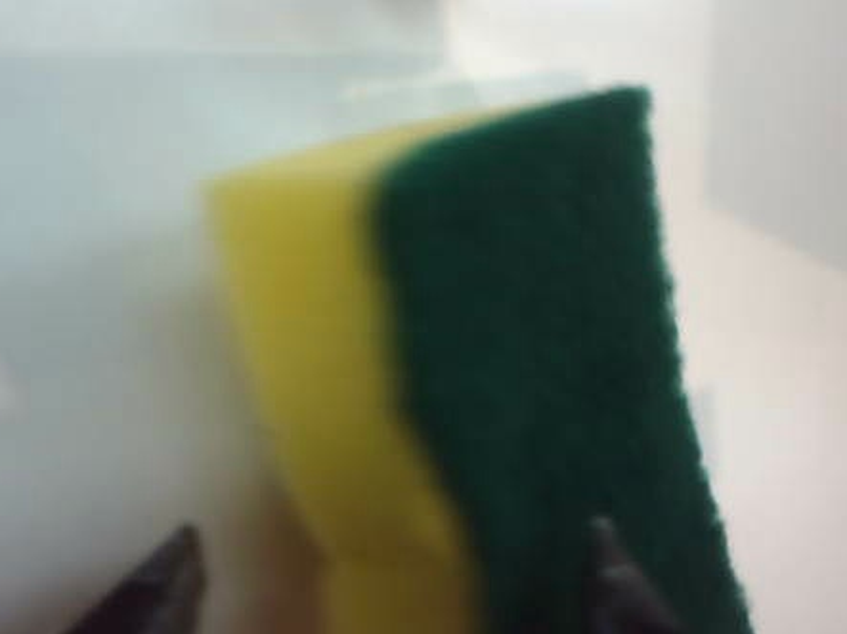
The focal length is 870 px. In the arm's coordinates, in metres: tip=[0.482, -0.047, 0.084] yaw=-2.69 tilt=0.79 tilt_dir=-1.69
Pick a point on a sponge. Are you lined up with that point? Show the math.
Sponge: pixel (480, 384)
Where the gripper would land, going straight down: (284, 493)
Offset right in the picture: about 0.023 m
Offset up in the picture: about 0.018 m
Picture right, in the arm's axes = (cos(yaw), sin(yaw)) = (cos(-2.69), sin(-2.69)) = (-0.900, -0.436)
Picture up, in the arm's axes = (-sin(yaw), cos(yaw)) = (0.436, -0.900)
Move = offset right * picture right + offset up * picture up = 0.023 * (-0.900, -0.436) + 0.018 * (0.436, -0.900) = (-0.013, -0.026) m
New position = tip + move = (0.482, -0.047) + (-0.013, -0.026) = (0.469, -0.073) m
Length of the move = sqrt((-0.013)^2 + (-0.026)^2) = 0.029 m
Lined up (within 0.02 m)? 0.029 >= 0.02, so no
